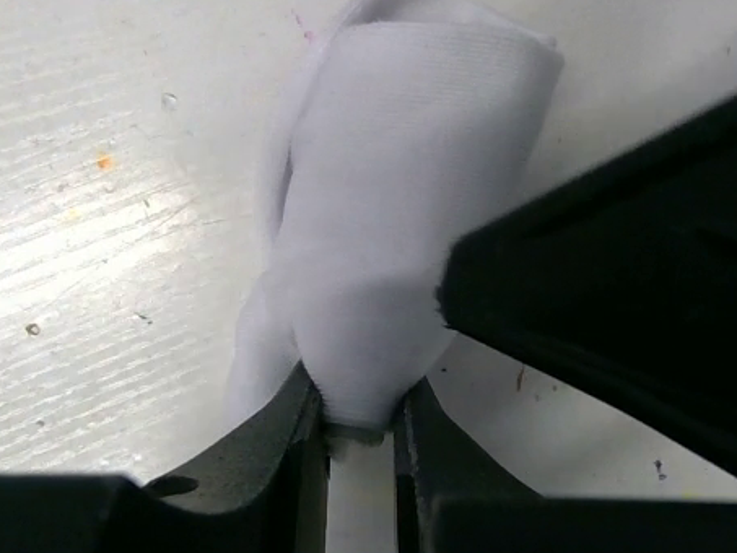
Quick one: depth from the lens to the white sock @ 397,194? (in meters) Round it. 0.11
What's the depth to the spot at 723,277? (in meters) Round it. 0.07
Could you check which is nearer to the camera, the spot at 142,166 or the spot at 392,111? spot at 392,111
